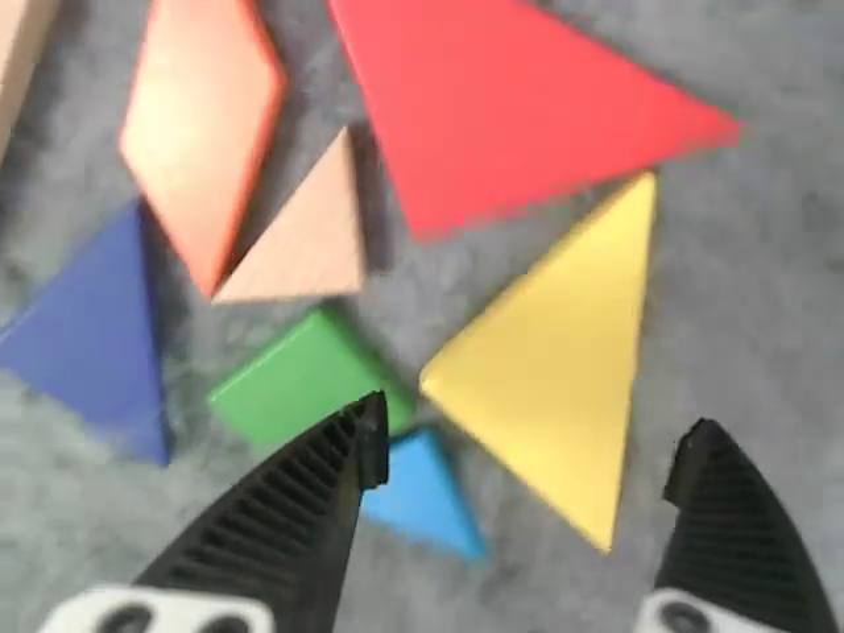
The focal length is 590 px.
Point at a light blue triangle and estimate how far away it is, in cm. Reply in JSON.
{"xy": [423, 495], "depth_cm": 15.1}
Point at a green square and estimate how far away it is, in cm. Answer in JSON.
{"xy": [297, 383], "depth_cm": 14.1}
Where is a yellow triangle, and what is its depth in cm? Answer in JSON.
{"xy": [554, 343], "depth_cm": 14.0}
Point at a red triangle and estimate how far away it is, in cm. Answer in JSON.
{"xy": [500, 106], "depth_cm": 12.0}
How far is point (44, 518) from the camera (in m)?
0.163
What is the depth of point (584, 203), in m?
0.135
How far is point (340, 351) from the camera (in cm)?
13.9
